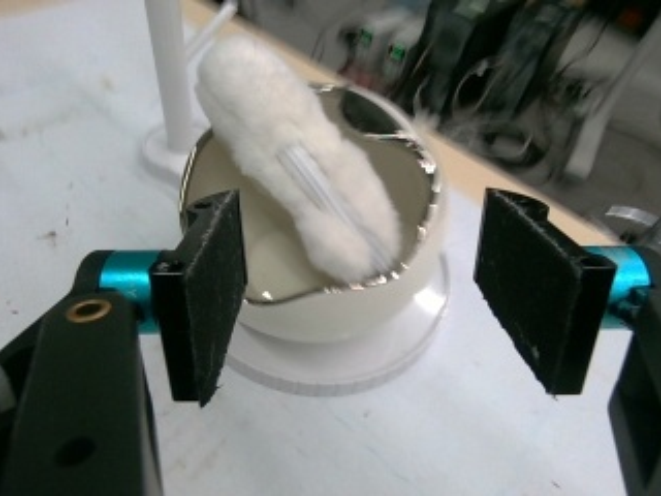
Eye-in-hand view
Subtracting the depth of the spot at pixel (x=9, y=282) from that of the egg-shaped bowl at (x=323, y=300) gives -3.1 inches.
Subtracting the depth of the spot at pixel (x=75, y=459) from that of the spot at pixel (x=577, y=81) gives 67.0 inches.
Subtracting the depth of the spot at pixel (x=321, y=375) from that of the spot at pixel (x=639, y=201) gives 46.6 inches.
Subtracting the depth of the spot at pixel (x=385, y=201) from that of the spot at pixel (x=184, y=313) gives -4.2 inches.
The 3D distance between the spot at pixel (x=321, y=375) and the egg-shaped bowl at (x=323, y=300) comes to 2.8 inches.
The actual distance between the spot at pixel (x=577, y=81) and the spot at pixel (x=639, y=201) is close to 23.7 inches.
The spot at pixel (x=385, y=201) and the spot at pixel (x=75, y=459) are 5.8 inches apart.
